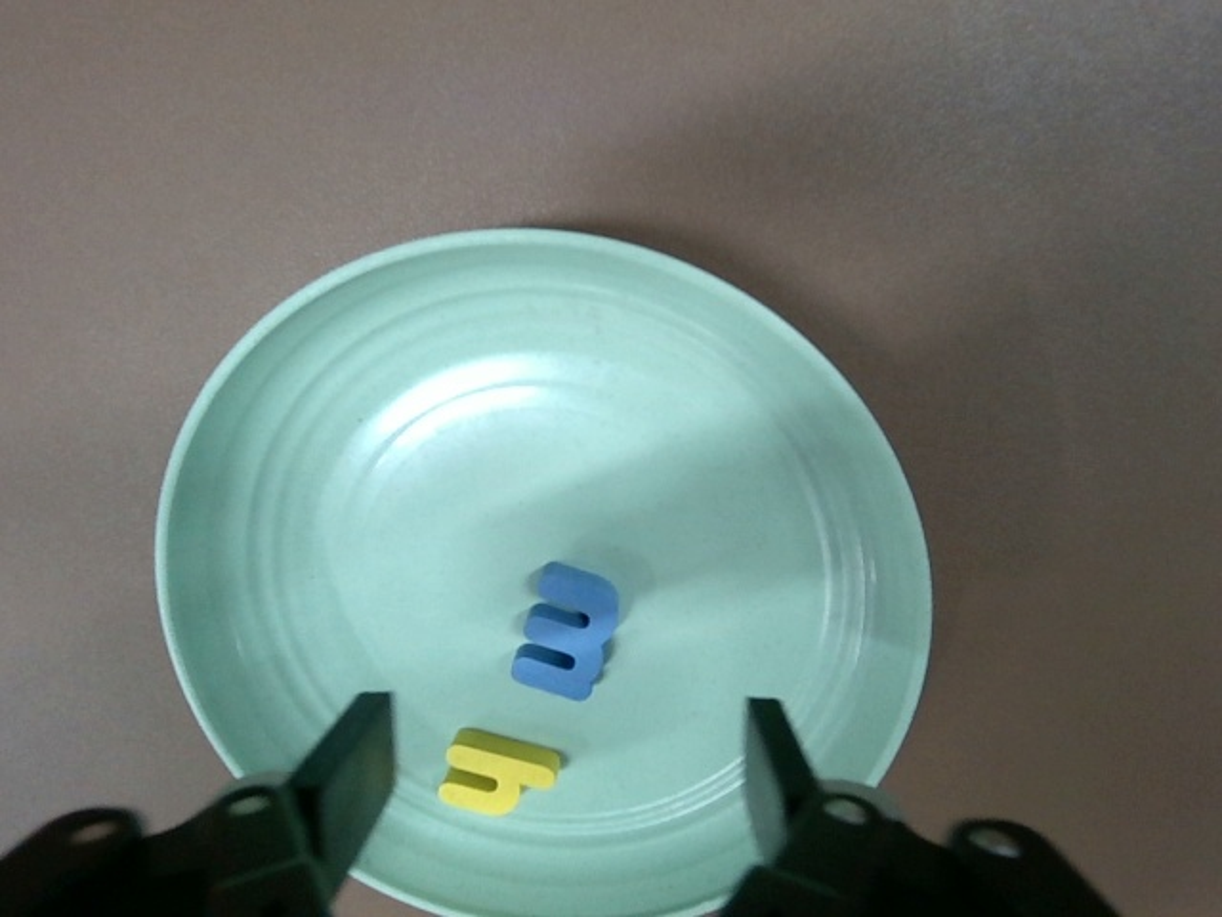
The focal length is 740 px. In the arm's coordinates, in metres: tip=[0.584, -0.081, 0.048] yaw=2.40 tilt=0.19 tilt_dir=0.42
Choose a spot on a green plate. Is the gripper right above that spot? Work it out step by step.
Green plate: pixel (472, 409)
Going straight down, the gripper lands at: (591, 647)
Gap right in the picture ≈ -0.030 m
Gap up in the picture ≈ 0.067 m
Picture right, in the arm's axes = (cos(yaw), sin(yaw)) = (cos(2.40), sin(2.40)) = (-0.737, 0.675)
Picture up, in the arm's axes = (-sin(yaw), cos(yaw)) = (-0.675, -0.737)
Move = gap right · picture right + gap up · picture up = -0.030 · (-0.737, 0.675) + 0.067 · (-0.675, -0.737) = (-0.023, -0.070) m
Target = tip + move = (0.584, -0.081) + (-0.023, -0.070) = (0.561, -0.151) m
Length of the move = √((-0.023)² + (-0.070)²) = 0.074 m
Lined up (within 0.02 m)? 0.074 ≥ 0.02, so no
